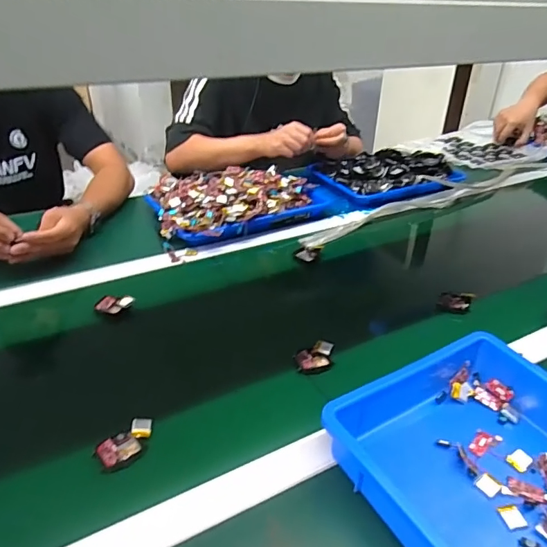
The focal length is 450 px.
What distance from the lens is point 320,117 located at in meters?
1.287

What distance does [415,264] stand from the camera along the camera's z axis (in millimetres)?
2319

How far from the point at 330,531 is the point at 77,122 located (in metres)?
0.934

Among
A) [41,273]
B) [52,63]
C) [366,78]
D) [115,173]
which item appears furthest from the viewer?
[366,78]

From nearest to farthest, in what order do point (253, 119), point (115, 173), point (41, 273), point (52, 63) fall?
point (52, 63) < point (41, 273) < point (115, 173) < point (253, 119)

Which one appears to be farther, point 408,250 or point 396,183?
point 408,250

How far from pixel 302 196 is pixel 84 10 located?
19.39 inches

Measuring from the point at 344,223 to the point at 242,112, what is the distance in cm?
44.2

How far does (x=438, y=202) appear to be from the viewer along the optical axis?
0.997 m

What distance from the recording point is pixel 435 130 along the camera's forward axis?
6.778ft

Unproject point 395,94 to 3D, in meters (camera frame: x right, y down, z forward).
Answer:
(0.601, -0.880, 2.216)

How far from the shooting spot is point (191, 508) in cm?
41.2

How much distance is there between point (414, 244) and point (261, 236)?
168.0 cm

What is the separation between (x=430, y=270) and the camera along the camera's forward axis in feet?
7.502

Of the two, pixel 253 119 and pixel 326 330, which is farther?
pixel 326 330

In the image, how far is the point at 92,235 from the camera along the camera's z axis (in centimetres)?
84.9

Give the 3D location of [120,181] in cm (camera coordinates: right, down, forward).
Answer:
(-32.6, -19.6, 96.3)

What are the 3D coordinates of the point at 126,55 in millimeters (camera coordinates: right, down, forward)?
(-223, -332, 684)

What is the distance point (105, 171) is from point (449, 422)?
2.680ft

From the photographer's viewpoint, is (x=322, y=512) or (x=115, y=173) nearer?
(x=322, y=512)

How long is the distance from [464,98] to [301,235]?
1574 mm

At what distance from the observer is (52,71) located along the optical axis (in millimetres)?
591

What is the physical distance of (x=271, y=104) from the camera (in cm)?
117.6
